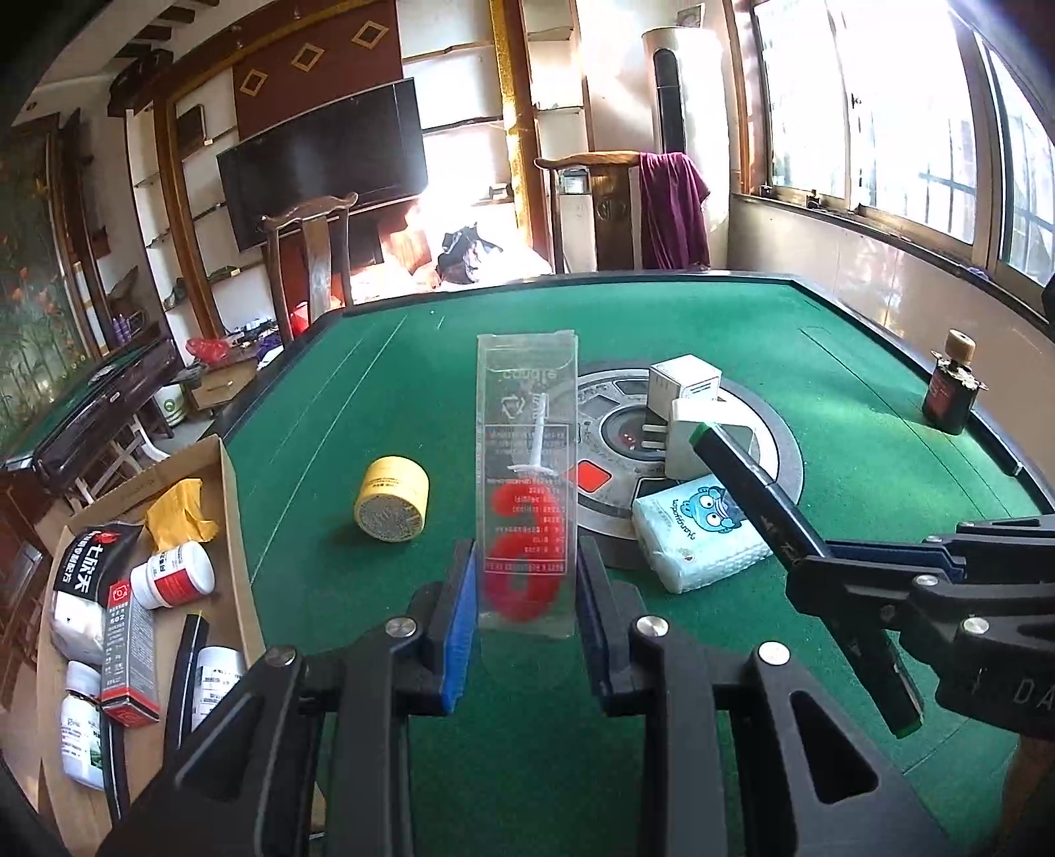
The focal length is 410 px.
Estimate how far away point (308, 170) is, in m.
1.55
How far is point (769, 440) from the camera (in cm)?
25.5
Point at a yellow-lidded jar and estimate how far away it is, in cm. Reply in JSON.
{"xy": [393, 495], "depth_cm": 20.3}
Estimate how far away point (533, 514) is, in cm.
11.0
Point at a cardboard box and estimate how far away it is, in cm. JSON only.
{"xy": [686, 376], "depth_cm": 26.5}
